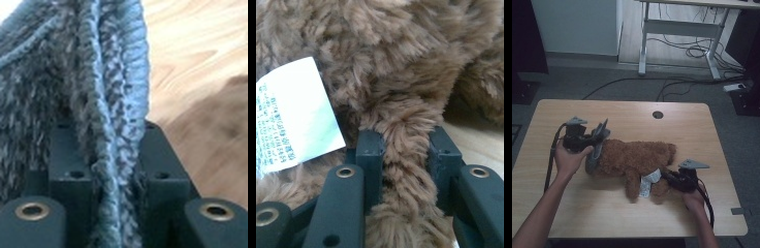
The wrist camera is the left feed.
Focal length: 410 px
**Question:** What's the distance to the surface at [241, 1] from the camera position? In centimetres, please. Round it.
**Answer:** 55 centimetres

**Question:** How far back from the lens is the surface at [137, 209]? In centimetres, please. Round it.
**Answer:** 9 centimetres

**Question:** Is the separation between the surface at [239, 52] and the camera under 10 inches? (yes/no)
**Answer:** no

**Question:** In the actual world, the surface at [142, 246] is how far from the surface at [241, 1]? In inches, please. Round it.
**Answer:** 21 inches

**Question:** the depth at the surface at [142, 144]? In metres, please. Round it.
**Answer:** 0.10 metres

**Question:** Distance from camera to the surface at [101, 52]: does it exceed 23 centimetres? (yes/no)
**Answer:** no

